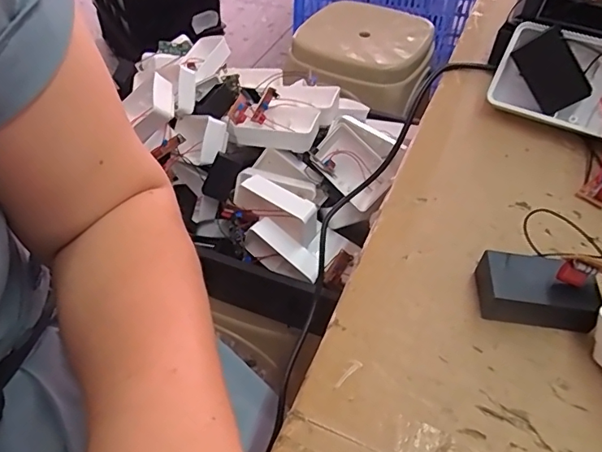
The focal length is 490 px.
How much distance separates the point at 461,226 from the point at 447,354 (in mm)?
83

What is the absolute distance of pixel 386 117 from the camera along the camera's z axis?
0.70 metres

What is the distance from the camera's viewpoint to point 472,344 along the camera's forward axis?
0.22 metres

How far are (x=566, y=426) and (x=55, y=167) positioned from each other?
9.37 inches

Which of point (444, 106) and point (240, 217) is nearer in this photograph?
point (444, 106)

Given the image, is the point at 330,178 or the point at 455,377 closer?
the point at 455,377

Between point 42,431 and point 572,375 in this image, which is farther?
point 42,431

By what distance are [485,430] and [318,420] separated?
0.07m

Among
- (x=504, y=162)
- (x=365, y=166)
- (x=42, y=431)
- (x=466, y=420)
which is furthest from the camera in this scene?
(x=365, y=166)

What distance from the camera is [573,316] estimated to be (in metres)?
0.22

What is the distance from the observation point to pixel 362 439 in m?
0.19

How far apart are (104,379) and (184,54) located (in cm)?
61.0

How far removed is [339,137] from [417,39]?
2.074 ft

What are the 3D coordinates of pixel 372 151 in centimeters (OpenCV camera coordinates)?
(7.7, -8.0, 53.0)

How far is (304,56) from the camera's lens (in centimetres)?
104.8

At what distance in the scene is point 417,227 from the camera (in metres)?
0.27

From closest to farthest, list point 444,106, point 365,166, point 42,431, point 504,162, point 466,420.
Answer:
point 466,420 → point 42,431 → point 504,162 → point 444,106 → point 365,166

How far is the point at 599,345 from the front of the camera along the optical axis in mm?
212

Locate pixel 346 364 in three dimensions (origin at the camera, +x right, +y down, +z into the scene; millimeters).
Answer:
(20, 61, 214)

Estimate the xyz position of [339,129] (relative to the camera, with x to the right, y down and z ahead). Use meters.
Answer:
(0.043, -0.107, 0.545)

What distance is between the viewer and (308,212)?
19.60 inches

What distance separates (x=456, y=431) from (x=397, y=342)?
0.139ft

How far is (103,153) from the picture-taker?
0.23 meters
